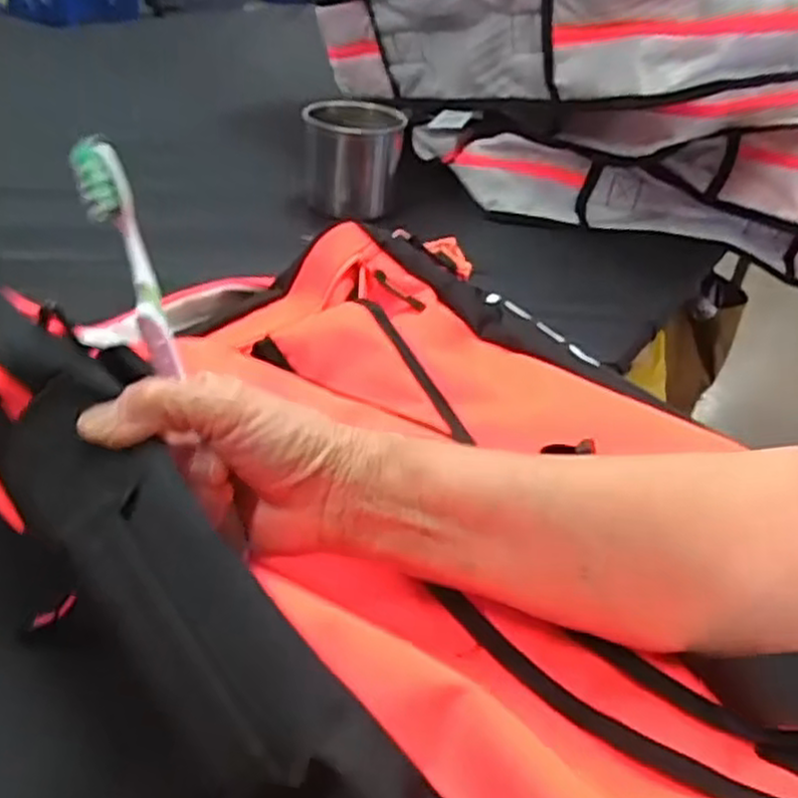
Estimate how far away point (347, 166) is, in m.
0.745
